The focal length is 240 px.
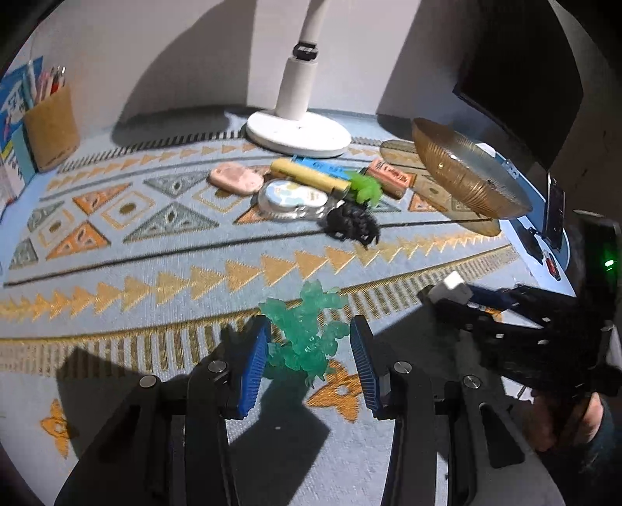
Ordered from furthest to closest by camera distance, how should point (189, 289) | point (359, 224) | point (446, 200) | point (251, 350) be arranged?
point (446, 200) > point (359, 224) > point (189, 289) > point (251, 350)

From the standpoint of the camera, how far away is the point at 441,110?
1.480ft

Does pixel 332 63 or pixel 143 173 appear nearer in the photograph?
pixel 143 173

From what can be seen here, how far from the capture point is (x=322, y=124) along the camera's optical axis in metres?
0.336

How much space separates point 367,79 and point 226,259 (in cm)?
43.6

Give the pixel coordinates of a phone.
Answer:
(556, 214)

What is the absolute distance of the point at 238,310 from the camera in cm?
14.7

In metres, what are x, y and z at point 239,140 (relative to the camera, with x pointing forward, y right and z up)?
(0.284, -0.092, 0.160)

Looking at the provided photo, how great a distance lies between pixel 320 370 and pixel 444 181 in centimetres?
31.6

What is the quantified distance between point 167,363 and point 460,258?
0.293m

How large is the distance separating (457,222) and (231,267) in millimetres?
296

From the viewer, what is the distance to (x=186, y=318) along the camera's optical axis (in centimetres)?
13.4

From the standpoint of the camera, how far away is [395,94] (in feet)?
1.306

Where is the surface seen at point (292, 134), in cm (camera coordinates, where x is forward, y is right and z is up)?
(28.9, -2.1, 16.7)

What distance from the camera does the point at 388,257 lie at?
0.208m

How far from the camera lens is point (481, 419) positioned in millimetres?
44

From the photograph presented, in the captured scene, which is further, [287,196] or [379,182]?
[379,182]

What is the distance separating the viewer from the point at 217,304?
146mm
